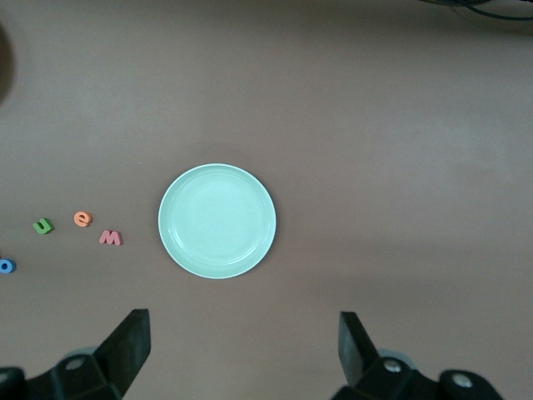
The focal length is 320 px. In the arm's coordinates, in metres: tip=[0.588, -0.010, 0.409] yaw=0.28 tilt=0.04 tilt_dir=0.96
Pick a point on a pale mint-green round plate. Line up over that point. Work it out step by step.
Pale mint-green round plate: at (217, 212)
Where the gripper would land: (252, 214)
Offset right in the picture: about -0.060 m
Offset up in the picture: about 0.004 m
Picture right, in the arm's axes = (cos(yaw), sin(yaw)) = (cos(0.28), sin(0.28)) = (0.961, 0.276)
Picture up, in the arm's axes = (-sin(yaw), cos(yaw)) = (-0.276, 0.961)
Move = offset right * picture right + offset up * picture up = -0.060 * (0.961, 0.276) + 0.004 * (-0.276, 0.961) = (-0.059, -0.013) m
Target = tip + move = (0.588, -0.010) + (-0.059, -0.013) = (0.529, -0.023) m
Length of the move = sqrt((-0.059)^2 + (-0.013)^2) = 0.060 m
Lined up before moving (within 0.02 m)? 0.060 >= 0.02, so no
